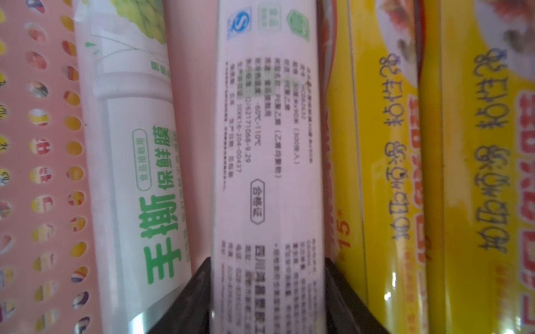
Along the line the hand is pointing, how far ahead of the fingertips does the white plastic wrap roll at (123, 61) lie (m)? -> 0.056 m
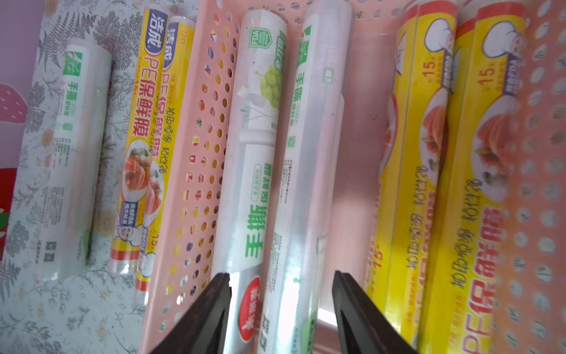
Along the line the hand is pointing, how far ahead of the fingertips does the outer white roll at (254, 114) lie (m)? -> 0.127 m
